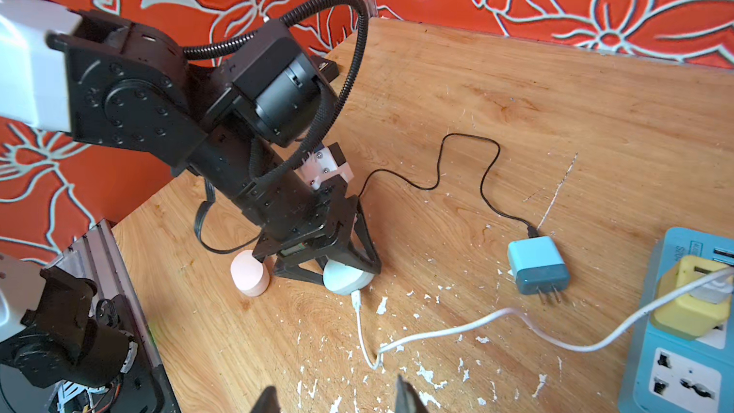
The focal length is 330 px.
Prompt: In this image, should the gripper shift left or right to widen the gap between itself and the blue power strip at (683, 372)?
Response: left

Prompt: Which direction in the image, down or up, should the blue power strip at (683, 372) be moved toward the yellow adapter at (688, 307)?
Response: up

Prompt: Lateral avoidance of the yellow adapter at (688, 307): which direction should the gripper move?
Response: left

